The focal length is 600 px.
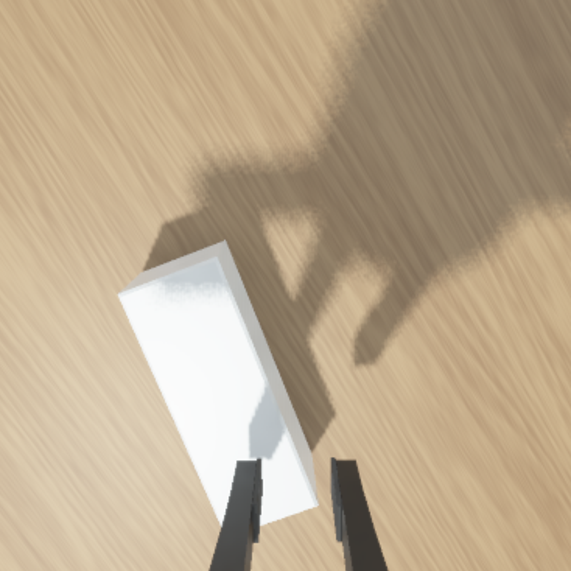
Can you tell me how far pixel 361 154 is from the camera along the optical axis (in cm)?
20.0

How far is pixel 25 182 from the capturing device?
199 millimetres

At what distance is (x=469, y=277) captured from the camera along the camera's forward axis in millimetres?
210

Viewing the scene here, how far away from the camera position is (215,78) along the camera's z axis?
0.19 m

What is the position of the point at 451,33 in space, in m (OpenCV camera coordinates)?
(0.053, -0.081, 0.192)

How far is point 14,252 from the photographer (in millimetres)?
204

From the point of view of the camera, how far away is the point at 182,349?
0.18 m

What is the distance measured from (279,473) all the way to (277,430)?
0.01 metres

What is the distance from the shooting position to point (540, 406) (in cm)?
22.1

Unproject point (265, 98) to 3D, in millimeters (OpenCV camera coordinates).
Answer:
(-7, -61, 195)

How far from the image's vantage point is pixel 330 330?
8.38 inches
